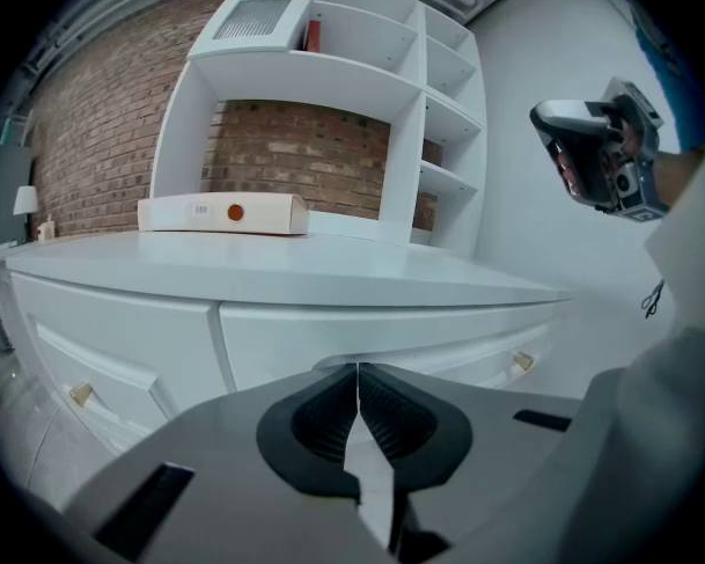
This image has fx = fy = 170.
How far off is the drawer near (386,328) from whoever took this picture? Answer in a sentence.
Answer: The camera sees the drawer near (386,328) at a depth of 10.1 cm.
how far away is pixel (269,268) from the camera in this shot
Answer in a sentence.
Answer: The estimated depth of pixel (269,268) from the camera is 7.0 cm.
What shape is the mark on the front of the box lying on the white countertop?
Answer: The mark is round.
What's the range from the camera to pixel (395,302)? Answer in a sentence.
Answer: The camera is separated from pixel (395,302) by 10.0 cm.
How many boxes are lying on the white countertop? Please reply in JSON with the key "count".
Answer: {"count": 1}
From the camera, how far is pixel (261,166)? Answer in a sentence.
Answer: Along the camera's viewing axis, pixel (261,166) is 55.9 cm out.
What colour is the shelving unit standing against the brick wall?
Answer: The shelving unit is white.
